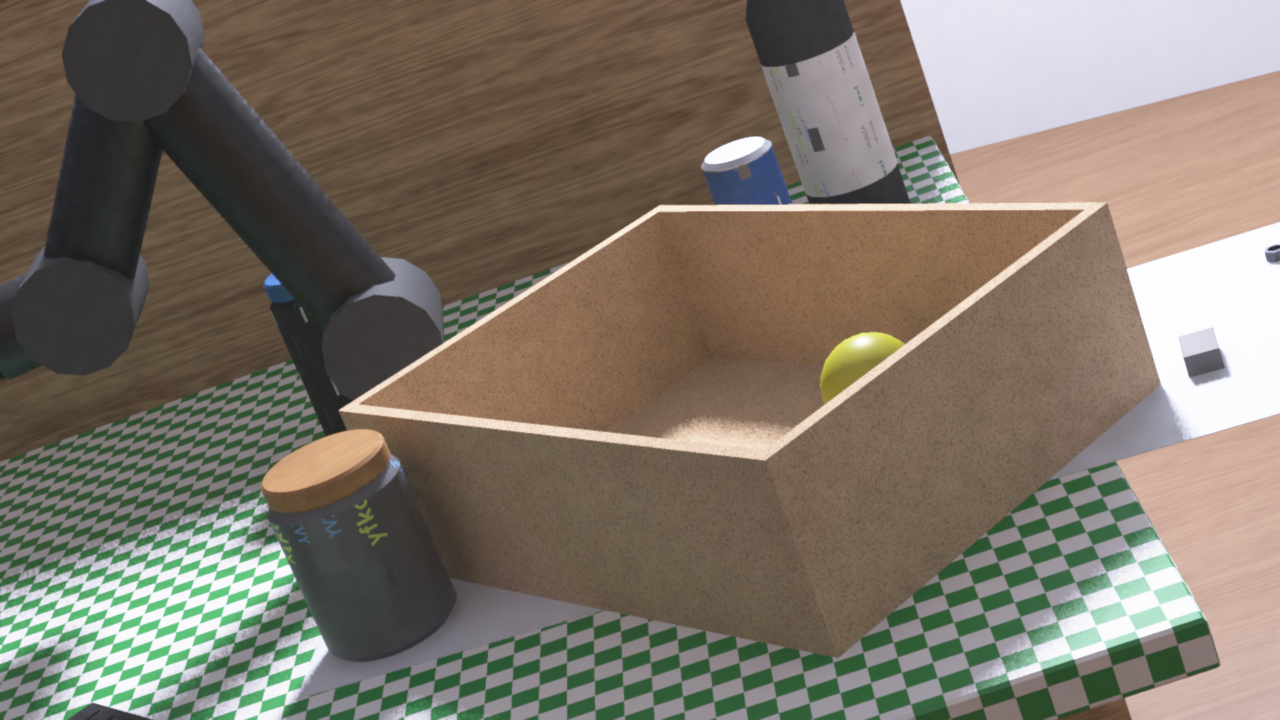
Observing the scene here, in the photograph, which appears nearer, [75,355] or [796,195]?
[75,355]

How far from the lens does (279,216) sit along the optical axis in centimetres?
158.2

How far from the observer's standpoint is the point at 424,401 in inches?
59.60

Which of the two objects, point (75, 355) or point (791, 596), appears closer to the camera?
point (791, 596)

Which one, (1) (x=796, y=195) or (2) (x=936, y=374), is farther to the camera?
(1) (x=796, y=195)

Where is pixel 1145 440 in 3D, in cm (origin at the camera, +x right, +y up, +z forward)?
(28.8, -4.6, 132.1)

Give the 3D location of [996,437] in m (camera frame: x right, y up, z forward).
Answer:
(0.198, -0.043, 1.289)

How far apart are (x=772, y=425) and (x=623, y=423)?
137 millimetres

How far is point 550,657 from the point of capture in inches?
52.57

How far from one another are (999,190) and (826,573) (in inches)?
100.26

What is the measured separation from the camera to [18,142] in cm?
196.7

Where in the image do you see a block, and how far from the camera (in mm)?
(1201, 352), 1369 mm

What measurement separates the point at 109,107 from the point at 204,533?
13.81 inches

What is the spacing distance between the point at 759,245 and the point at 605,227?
0.450m

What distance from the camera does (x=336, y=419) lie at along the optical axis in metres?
1.749

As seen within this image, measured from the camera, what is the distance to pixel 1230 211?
3262 millimetres

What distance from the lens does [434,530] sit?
147.0cm

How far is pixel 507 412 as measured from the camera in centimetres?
155.8
